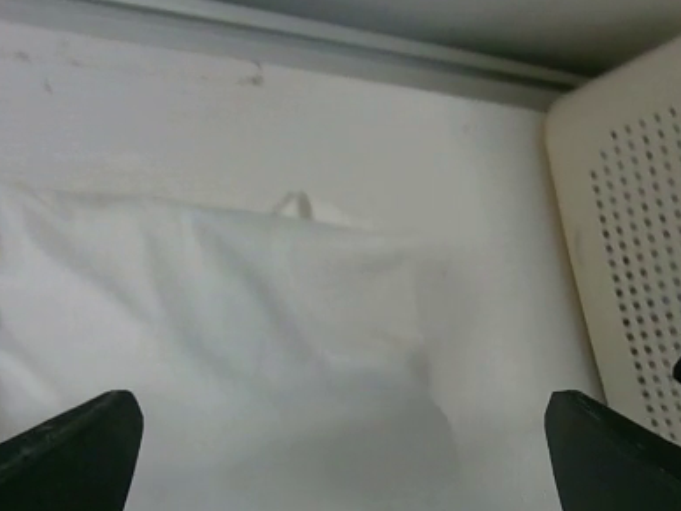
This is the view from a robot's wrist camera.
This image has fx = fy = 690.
Q: please estimate depth for the point at (295,85)
Options: 530 millimeters | 748 millimeters | 375 millimeters
A: 375 millimeters
Q: how far between the point at (79,125) and the point at (585,58)
Options: 115 millimeters | 405 millimeters | 216 millimeters | 62 millimeters
A: 405 millimeters
Q: What's the range from the camera to the point at (95,392)?
Options: 479 millimeters | 276 millimeters | 1438 millimeters | 830 millimeters
A: 276 millimeters
Q: At what distance from the camera does the point at (585,58) appear?
Options: 280 millimeters | 200 millimeters | 392 millimeters | 549 millimeters
A: 549 millimeters
Q: Of the point at (79,125) and the point at (422,464), which has the smaller depth?
Options: the point at (422,464) | the point at (79,125)
A: the point at (79,125)
Q: How far is the point at (422,464) from the point at (248,483)?
Options: 109 millimeters | 57 millimeters
A: 109 millimeters
Q: I want to know how far the point at (130,308) is from the camera.
Options: 293 millimeters | 145 millimeters | 592 millimeters | 1195 millimeters
A: 293 millimeters
